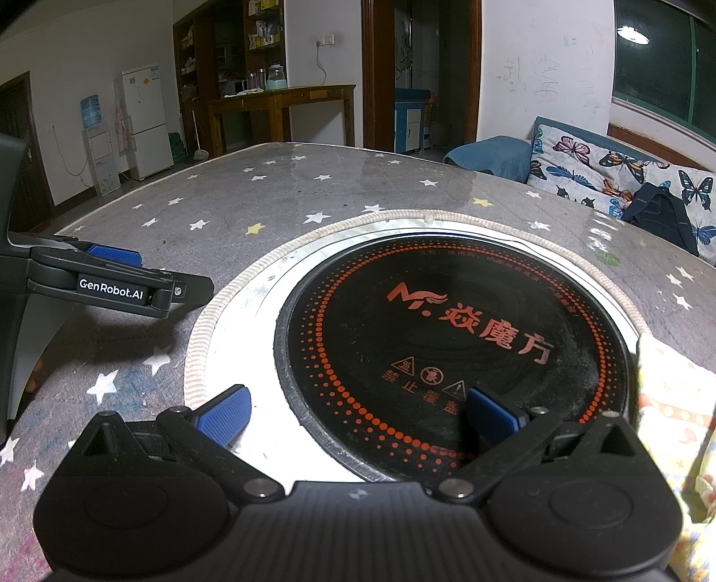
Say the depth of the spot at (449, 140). ~352.9 cm.
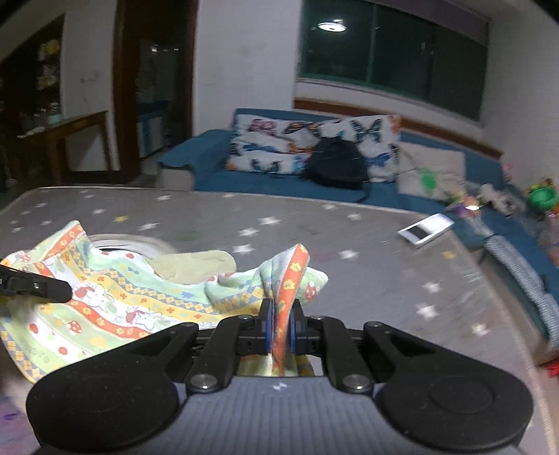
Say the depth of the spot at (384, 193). ~148.3 cm.
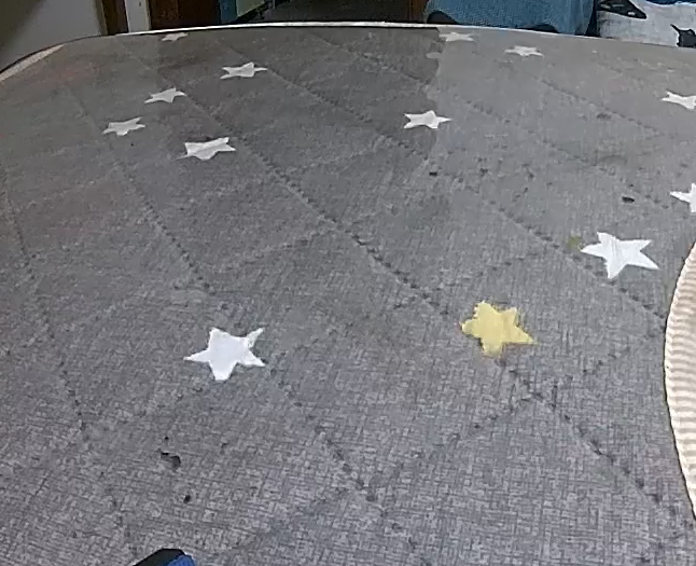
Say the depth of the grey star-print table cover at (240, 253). ~26.4 cm.
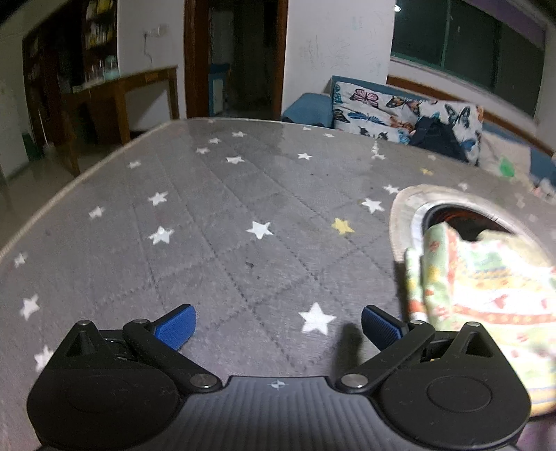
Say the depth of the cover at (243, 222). ~22.4 cm.
